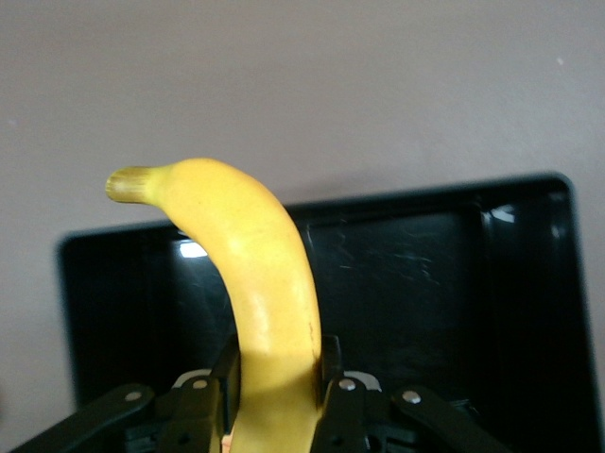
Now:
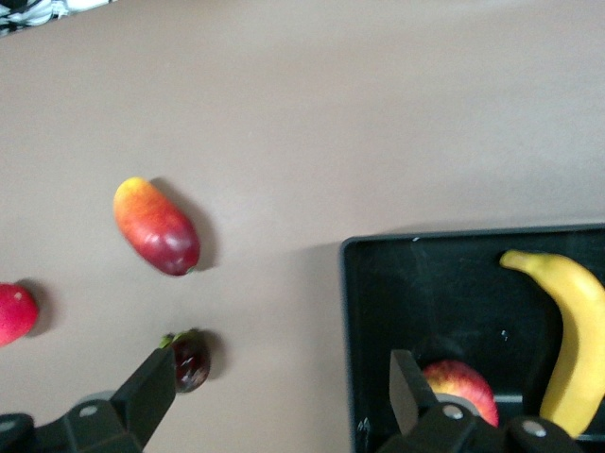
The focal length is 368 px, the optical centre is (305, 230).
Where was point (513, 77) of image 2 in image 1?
[311, 47]
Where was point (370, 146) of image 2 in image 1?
[156, 132]
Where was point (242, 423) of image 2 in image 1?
out of view
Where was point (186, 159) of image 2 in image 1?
out of view
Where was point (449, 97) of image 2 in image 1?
[242, 71]
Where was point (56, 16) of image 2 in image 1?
out of view
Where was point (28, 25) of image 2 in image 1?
out of view
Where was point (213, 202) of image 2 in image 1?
out of view
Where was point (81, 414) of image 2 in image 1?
on the gripper
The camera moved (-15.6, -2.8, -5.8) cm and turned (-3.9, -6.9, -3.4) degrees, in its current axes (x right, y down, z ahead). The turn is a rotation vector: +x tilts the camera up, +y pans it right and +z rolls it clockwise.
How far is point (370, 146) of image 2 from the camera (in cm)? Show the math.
Same point in image 1: (156, 132)
Lens distortion: small
With the camera's turn undone = (156, 132) rotated by (3.9, 6.9, 3.4) degrees = (209, 102)
Disparity in x = 209 - 370 = -161 px
Pixels from centre = 209 - 305 = -96 px
Depth = (focal length * move right - pixels from centre * move ahead) / disparity = (368 * (-15.6) - (-96) * (-5.8)) / (-161) = (-5740.8 - 556.8) / (-161) = -6297.6 / (-161) = 39.1 cm
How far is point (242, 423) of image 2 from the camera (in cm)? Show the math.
Same point in image 1: out of view, so can't triangulate
Depth: about 43.6 cm
